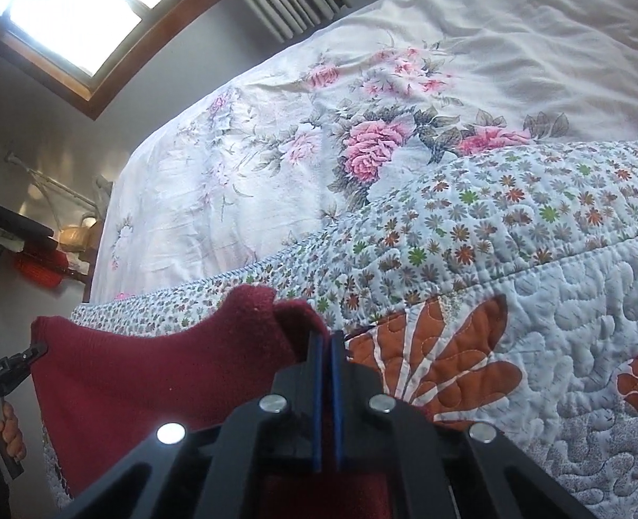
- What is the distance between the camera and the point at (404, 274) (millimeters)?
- 234 millimeters
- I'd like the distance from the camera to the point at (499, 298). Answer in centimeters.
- 19.0 centimeters
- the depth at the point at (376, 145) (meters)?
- 0.522 meters
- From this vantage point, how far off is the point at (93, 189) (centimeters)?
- 223.7 centimeters
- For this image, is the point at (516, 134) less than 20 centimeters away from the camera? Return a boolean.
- false
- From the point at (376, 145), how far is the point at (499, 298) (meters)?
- 0.398 meters
